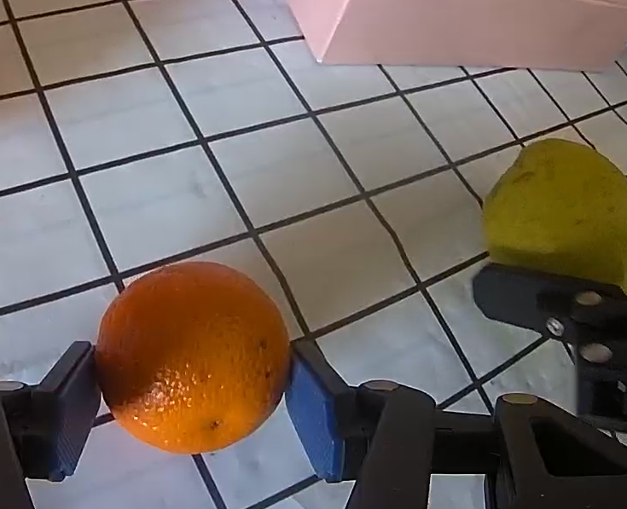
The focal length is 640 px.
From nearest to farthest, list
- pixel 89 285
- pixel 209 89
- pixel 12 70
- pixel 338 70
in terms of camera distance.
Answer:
pixel 89 285, pixel 12 70, pixel 209 89, pixel 338 70

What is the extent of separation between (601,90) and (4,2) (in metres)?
0.313

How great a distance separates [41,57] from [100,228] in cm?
7.7

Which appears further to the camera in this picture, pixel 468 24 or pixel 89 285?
pixel 468 24

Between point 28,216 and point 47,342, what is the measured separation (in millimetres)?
42

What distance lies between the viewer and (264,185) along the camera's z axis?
8.56 inches

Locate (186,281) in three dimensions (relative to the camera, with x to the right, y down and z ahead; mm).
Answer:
(-27, 6, 135)

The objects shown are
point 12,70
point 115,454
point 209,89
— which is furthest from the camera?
point 209,89

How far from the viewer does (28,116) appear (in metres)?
0.197

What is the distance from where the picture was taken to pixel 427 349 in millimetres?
209

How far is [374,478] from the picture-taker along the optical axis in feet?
0.257

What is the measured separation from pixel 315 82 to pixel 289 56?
0.016 meters

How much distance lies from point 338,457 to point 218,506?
2.73 inches

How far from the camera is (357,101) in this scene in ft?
0.834

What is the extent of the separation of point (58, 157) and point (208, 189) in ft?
0.168

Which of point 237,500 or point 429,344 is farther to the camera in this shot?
point 429,344

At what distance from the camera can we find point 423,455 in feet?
0.277

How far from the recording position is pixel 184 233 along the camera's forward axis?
0.650ft

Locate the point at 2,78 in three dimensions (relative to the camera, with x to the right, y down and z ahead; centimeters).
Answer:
(-10.9, -6.3, 20.1)

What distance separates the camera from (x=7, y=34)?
0.693ft

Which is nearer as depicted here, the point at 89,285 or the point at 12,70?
the point at 89,285

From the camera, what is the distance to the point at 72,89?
209 millimetres

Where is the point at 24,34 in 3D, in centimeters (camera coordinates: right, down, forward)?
(-10.8, -8.4, 21.4)
